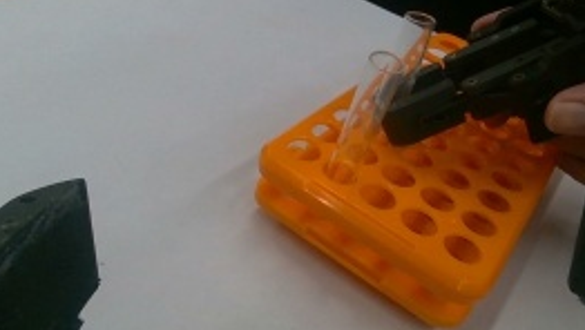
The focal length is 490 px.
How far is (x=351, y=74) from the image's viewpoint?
0.423m

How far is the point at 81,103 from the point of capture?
12.73 inches

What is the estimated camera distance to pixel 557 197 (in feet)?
1.142

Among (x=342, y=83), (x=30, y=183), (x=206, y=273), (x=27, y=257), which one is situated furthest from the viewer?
(x=342, y=83)

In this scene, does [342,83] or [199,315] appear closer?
[199,315]

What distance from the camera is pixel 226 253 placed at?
0.828ft

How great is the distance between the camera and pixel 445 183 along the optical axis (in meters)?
0.264

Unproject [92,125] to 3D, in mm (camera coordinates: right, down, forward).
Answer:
(-128, -25, 308)

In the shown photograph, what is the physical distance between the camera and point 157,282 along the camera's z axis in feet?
0.757

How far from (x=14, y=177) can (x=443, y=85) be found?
234 millimetres

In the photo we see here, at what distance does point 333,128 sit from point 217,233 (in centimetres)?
8.7

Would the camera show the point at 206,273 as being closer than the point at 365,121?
No

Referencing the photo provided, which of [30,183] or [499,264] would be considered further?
[30,183]

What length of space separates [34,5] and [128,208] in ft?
0.834

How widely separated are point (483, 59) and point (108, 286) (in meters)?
0.222

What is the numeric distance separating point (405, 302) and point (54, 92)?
0.863ft

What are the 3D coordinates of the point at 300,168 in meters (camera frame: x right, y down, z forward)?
(0.004, 0.002, 0.240)

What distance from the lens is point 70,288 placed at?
80mm

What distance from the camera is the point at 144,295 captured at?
0.224 m

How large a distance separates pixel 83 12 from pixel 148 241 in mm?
263

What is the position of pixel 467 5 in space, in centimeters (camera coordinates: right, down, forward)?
(38.8, -35.3, 110.0)

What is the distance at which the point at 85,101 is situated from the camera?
32.5 cm

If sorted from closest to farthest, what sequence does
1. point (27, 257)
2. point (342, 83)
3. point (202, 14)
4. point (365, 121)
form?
point (27, 257) < point (365, 121) < point (342, 83) < point (202, 14)
